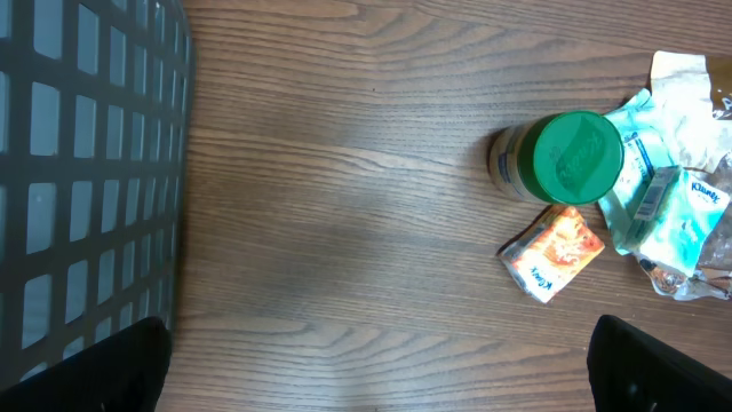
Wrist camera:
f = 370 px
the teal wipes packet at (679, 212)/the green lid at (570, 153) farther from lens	The teal wipes packet.
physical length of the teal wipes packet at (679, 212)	7.2 centimetres.
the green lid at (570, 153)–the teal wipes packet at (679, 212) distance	12.7 centimetres.
